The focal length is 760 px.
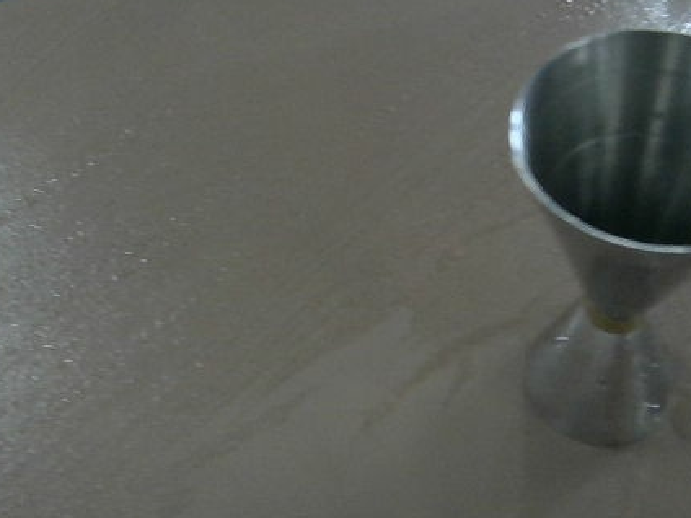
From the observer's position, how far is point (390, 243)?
10.15 inches

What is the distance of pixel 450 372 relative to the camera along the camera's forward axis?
23.2 cm

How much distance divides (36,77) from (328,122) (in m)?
0.131

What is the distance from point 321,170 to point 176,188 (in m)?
0.055

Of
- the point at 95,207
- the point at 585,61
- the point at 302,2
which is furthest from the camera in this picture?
the point at 302,2

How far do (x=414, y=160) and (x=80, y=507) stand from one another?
0.156 meters

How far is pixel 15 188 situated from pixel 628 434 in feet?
0.778

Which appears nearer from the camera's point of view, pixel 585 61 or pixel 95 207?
pixel 585 61

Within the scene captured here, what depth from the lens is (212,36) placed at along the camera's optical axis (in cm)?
32.1

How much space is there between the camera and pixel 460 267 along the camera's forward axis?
0.815 ft

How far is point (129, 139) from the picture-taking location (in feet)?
0.988

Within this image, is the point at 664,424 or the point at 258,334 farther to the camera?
the point at 258,334

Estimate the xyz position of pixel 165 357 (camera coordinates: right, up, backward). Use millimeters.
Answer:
(-58, -32, -252)

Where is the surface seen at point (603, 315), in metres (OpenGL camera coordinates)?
(0.062, -0.013, -0.177)

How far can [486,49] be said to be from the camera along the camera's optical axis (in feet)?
0.959

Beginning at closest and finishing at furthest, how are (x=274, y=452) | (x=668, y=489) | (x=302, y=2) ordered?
(x=668, y=489) < (x=274, y=452) < (x=302, y=2)

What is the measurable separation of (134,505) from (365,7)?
0.209 metres

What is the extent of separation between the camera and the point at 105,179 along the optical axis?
293mm

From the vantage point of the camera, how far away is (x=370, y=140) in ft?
0.920

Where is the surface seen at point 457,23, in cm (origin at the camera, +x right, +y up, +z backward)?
(4.5, 9.5, -30.1)

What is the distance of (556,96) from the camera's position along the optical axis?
5.98 inches

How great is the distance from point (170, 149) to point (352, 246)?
87mm

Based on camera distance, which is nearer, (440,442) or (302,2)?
(440,442)
